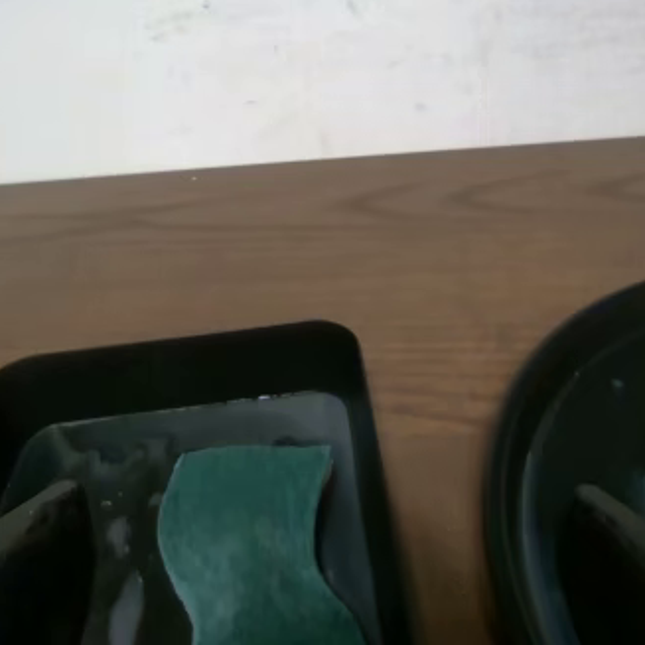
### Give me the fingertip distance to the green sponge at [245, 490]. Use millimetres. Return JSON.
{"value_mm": 168}

